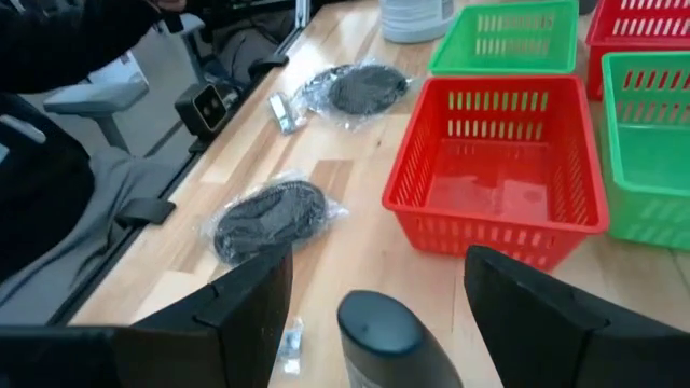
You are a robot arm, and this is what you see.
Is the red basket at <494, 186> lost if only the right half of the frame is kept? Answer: no
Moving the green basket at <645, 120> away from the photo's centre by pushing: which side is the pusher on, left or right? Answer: left
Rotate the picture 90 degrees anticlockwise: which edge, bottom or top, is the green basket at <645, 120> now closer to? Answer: top
